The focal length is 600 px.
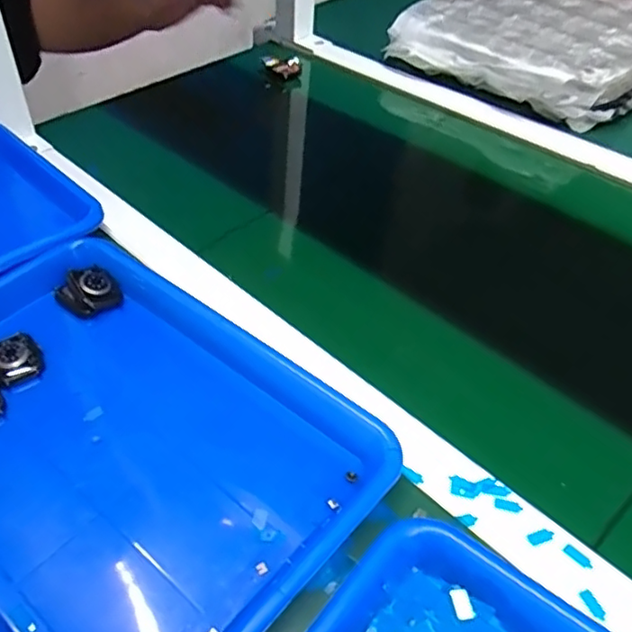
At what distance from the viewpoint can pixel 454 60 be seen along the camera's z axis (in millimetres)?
770

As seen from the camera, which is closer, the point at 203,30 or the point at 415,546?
the point at 415,546

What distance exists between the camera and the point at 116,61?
127.8cm

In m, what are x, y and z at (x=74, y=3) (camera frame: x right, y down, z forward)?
(-0.312, -0.400, 0.774)

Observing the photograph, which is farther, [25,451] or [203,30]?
[203,30]

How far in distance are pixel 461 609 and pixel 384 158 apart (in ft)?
5.74

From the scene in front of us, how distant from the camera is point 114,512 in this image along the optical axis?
0.35 metres

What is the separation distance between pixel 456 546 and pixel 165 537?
0.537 feet

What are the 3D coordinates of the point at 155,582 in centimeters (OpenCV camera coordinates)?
(-9.0, 15.0, 32.0)

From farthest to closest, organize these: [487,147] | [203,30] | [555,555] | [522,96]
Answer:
[203,30] → [487,147] → [522,96] → [555,555]

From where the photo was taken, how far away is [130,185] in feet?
2.96

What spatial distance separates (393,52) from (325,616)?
70.8cm

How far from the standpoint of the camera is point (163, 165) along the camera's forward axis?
0.91 meters

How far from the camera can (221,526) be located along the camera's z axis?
34.5cm

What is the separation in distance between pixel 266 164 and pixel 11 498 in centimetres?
75.9

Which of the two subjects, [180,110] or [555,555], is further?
[180,110]

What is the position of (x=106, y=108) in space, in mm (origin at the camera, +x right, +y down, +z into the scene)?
(-268, -262, 761)

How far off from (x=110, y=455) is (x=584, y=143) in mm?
587

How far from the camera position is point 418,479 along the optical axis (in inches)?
15.14

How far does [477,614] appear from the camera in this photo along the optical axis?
325 mm

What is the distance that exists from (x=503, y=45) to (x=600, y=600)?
62.0 cm

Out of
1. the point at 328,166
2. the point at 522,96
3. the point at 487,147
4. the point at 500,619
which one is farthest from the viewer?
the point at 328,166

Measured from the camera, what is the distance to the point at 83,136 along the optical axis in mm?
775
